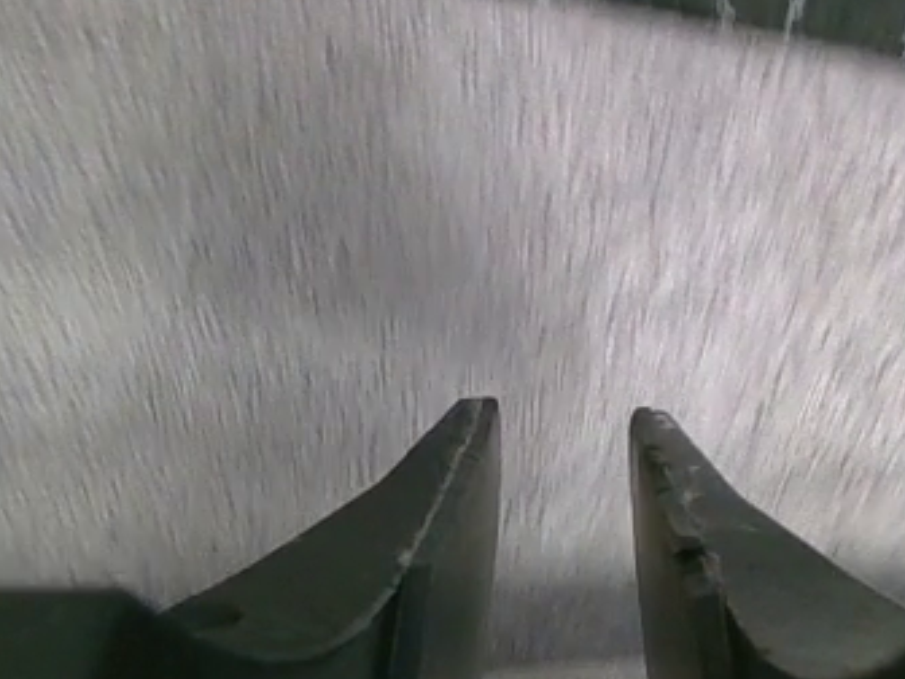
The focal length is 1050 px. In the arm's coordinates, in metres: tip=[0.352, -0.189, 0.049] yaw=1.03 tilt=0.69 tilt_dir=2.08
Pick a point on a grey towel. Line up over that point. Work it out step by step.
Grey towel: pixel (157, 219)
Going straight down, the gripper lands at: (520, 394)
Error right in the image ≈ -0.051 m
Error up in the image ≈ 0.032 m
Image right, in the arm's axes = (cos(yaw), sin(yaw)) = (cos(1.03), sin(1.03)) = (0.515, 0.857)
Image up, in the arm's axes = (-sin(yaw), cos(yaw)) = (-0.857, 0.515)
Move = error right * image right + error up * image up = -0.051 * (0.515, 0.857) + 0.032 * (-0.857, 0.515) = (-0.054, -0.027) m
New position = tip + move = (0.352, -0.189) + (-0.054, -0.027) = (0.298, -0.216) m
Distance to move = sqrt((-0.054)^2 + (-0.027)^2) = 0.060 m
Lined up before moving (within 0.02 m)? 0.060 >= 0.02, so no
